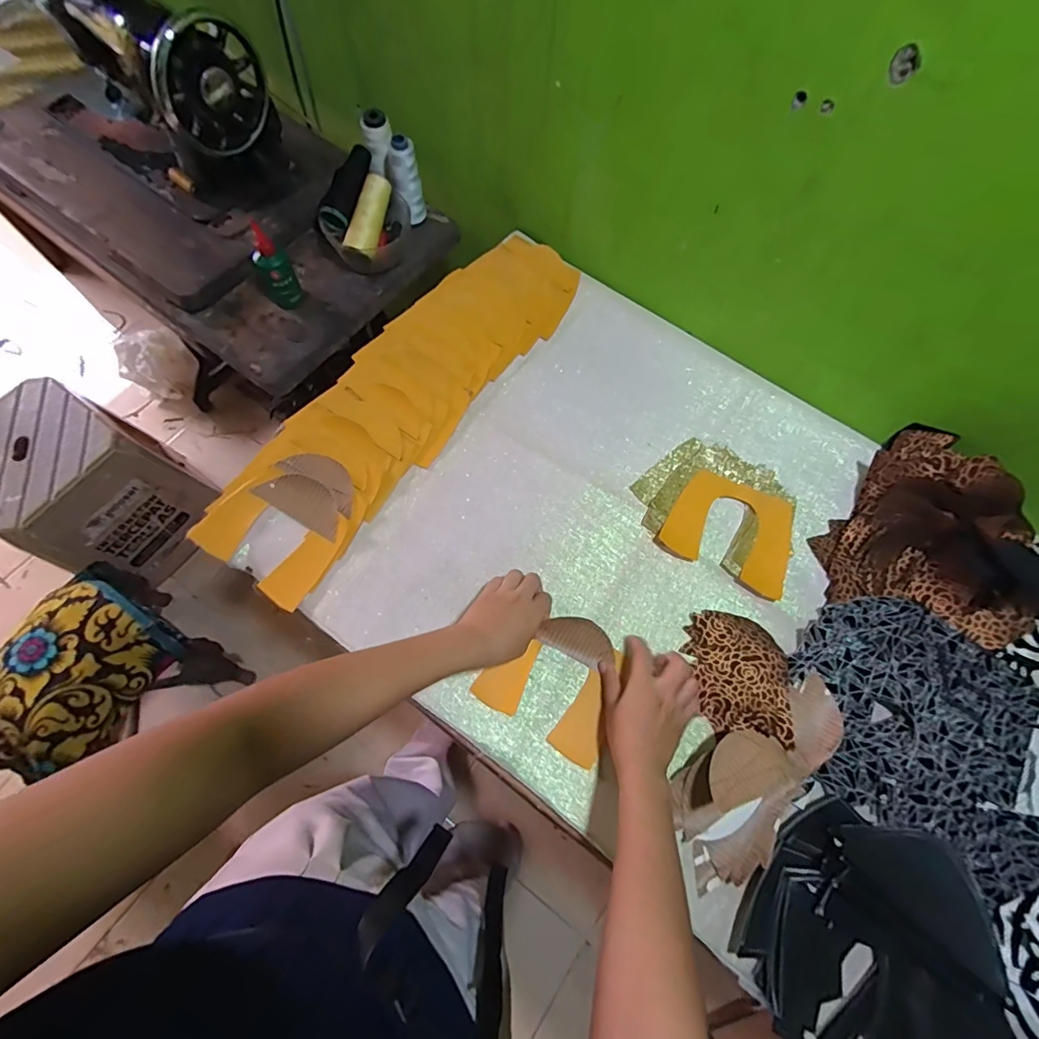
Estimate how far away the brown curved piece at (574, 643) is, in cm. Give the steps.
Edges: (543, 623), (614, 659)
Real size ≈ 8.7 cm
Size in pixels = √((614 - 543)² + (659 - 623)²) = 80 px
Focal length ≈ 510 px
Distance from the camera = focal length × real size / size in pixels = 510 × 8.7 / 80 = 55.5 cm
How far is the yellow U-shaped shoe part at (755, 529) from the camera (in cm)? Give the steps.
Edges: (674, 501), (790, 556)
Real size ≈ 15.2 cm
Size in pixels = √((790 - 674)² + (556 - 501)²) = 128 px
Distance from the camera = focal length × real size / size in pixels = 510 × 15.2 / 128 = 60.6 cm
